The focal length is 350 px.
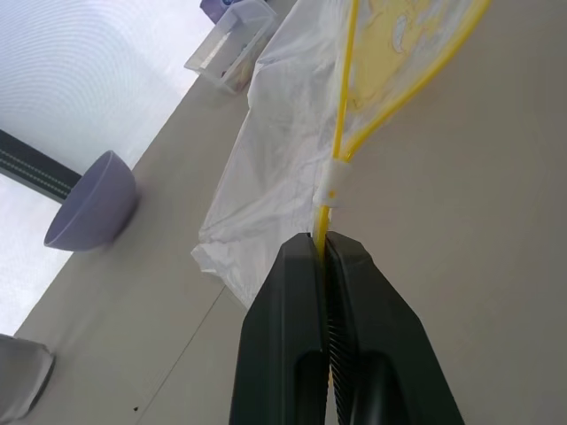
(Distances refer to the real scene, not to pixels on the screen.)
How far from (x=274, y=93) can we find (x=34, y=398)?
37.9 cm

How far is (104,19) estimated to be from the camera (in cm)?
68.3

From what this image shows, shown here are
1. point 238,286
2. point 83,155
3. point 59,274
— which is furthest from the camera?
point 83,155

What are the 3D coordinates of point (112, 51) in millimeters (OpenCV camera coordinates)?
(-351, -331, 708)

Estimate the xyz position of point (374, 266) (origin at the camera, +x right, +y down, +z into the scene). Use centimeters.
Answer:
(1.9, 1.1, 7.5)

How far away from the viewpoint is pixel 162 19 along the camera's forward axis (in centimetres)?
73.0

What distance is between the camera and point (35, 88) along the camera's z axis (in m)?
0.68

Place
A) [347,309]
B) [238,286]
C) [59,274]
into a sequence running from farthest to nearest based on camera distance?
1. [59,274]
2. [238,286]
3. [347,309]

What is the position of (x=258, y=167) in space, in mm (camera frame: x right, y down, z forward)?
(-13, -24, 181)

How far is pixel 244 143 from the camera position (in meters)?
0.19

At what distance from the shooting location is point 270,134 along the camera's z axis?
0.18 m

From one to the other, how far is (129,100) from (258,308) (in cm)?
80.6

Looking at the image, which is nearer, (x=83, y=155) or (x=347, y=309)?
(x=347, y=309)

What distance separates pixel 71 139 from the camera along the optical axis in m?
0.73

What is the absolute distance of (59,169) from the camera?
28.37 inches

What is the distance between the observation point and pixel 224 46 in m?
0.46

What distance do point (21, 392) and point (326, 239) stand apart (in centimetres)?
41.4

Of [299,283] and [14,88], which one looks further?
[14,88]

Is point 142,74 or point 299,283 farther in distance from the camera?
point 142,74

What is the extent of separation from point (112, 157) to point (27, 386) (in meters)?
0.26

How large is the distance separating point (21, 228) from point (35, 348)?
0.45 m

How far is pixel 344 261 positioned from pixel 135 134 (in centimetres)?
80.7

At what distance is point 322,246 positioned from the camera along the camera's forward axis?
0.09m
